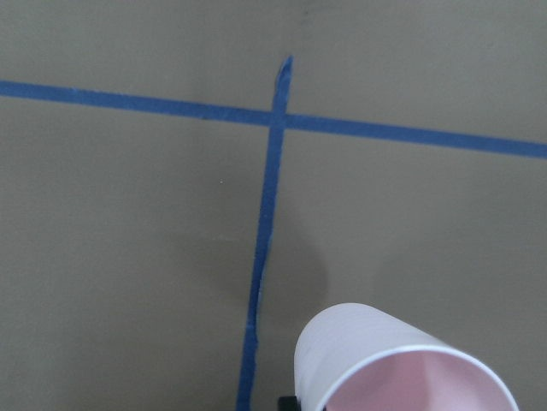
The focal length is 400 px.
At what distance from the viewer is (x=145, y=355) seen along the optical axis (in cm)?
26.2

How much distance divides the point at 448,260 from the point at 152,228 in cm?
19.7

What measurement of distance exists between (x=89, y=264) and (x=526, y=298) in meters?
0.292

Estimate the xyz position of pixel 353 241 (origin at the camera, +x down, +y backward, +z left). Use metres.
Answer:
(0.023, -0.264, -0.053)

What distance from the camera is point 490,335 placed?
26.6 cm

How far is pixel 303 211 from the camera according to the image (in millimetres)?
263

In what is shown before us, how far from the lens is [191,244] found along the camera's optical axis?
10.32 inches

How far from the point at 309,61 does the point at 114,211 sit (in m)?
0.163

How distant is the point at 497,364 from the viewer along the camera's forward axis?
26.6cm

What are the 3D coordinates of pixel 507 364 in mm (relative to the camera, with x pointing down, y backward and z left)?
(105, -266, -157)

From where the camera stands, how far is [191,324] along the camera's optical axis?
26.2 cm

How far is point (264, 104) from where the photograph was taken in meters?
0.262

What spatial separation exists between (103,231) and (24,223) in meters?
0.053

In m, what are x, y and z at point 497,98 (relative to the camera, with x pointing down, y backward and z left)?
(-0.073, -0.265, -0.150)

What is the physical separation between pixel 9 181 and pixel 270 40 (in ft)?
0.639

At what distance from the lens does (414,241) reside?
265 millimetres

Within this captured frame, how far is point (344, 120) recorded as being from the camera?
263 mm

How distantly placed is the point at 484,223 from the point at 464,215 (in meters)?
0.015
